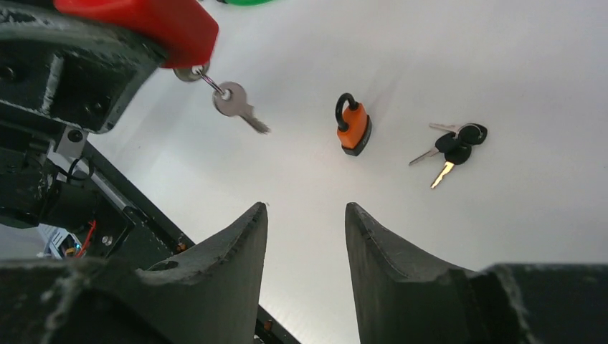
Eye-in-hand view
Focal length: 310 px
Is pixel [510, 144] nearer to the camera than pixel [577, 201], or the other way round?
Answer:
pixel [577, 201]
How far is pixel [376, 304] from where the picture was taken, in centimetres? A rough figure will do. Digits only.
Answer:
8
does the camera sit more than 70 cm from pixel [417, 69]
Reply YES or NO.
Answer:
NO
